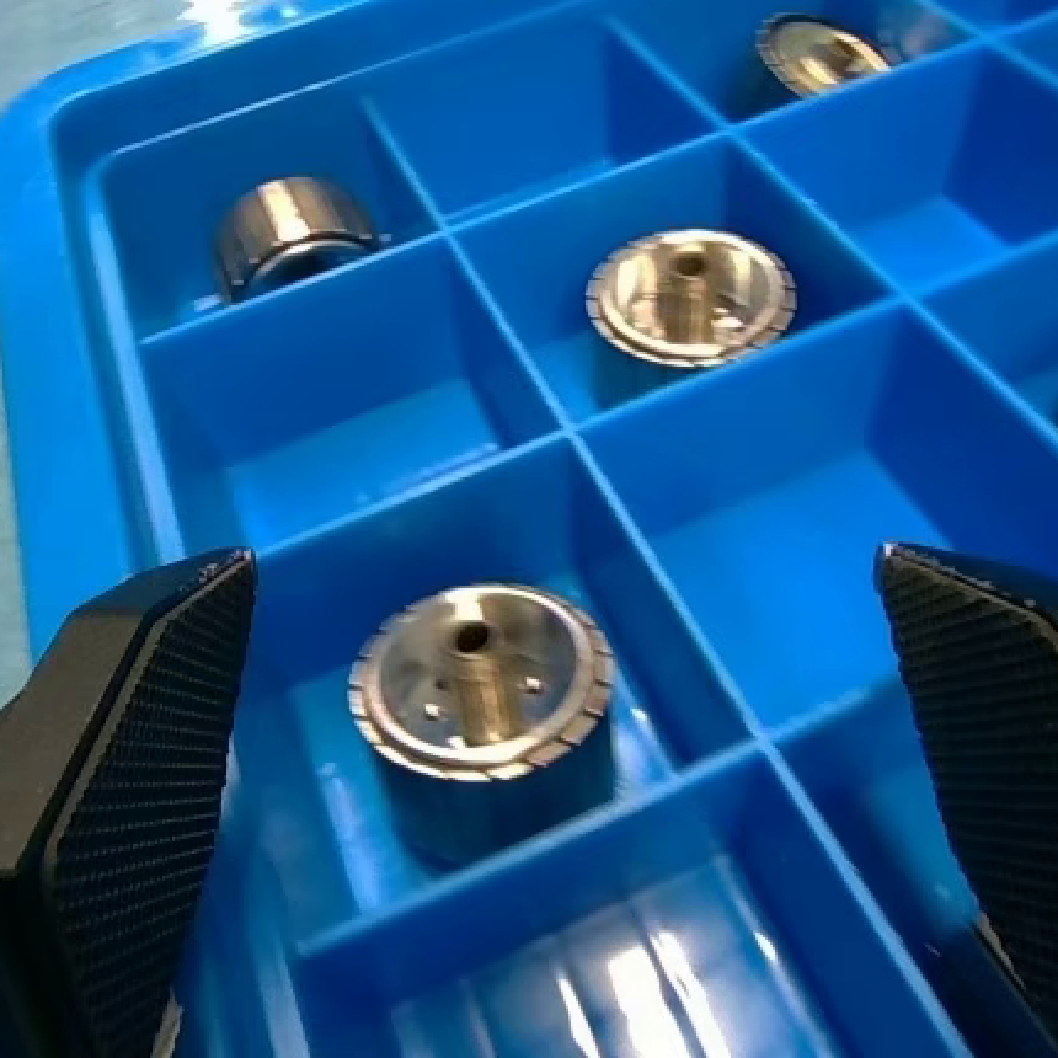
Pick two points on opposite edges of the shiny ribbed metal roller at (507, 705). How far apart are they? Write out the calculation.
Physical size ≈ 3.2 cm
Endpoints: (377, 756), (611, 665)
Size in the image = √((611 − 377)² + (756 − 665)²) = 251 px
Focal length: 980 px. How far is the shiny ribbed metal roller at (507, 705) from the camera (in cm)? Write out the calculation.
Distance from the camera = focal length × physical size / size in the image = 980 × 3.2 / 251 = 12.5 cm
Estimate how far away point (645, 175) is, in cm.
17.3
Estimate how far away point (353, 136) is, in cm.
19.6
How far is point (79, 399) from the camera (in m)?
0.14
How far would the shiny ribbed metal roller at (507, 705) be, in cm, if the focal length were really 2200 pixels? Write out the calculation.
Distance from the camera = focal length × physical size / size in the image = 2200 × 3.2 / 251 = 28.0 cm
